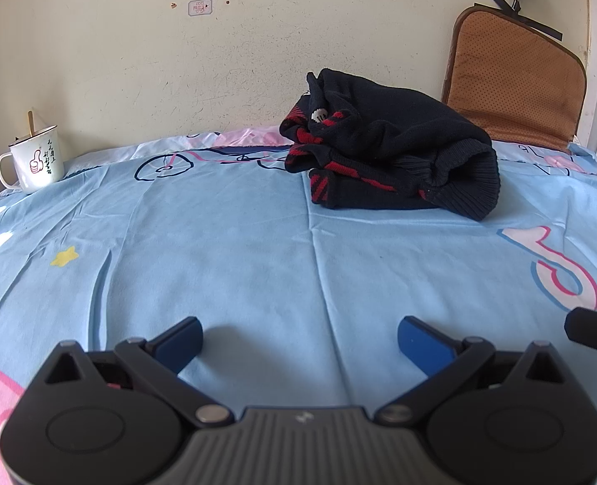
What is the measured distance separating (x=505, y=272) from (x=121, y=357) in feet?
0.72

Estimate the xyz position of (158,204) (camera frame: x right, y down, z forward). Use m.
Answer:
(-0.129, -0.035, 0.264)

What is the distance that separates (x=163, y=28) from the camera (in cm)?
32.8

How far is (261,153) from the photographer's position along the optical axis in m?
0.38

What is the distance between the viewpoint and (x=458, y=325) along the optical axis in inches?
5.82

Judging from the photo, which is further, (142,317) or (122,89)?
(122,89)

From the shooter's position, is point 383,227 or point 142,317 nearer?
point 142,317

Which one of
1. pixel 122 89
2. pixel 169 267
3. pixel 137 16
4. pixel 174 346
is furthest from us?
pixel 122 89

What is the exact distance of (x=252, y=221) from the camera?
0.24 m

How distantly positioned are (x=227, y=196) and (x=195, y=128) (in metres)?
0.21

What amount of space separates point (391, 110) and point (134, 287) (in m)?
0.26

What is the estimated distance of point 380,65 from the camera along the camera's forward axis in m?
0.38

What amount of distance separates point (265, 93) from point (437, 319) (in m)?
0.38

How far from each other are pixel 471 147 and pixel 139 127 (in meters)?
0.44

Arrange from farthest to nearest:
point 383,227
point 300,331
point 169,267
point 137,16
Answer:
point 137,16, point 383,227, point 169,267, point 300,331

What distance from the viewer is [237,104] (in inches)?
16.08

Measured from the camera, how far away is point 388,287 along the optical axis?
17.3 centimetres

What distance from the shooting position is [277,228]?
0.741 feet

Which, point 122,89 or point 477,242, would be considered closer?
point 477,242

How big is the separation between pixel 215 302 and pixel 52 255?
16.8 cm

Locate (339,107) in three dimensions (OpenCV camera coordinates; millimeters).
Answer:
(36, -121, 257)

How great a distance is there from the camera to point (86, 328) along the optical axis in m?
0.14

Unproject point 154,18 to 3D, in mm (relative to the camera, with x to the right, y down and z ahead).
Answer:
(-203, -315, 316)
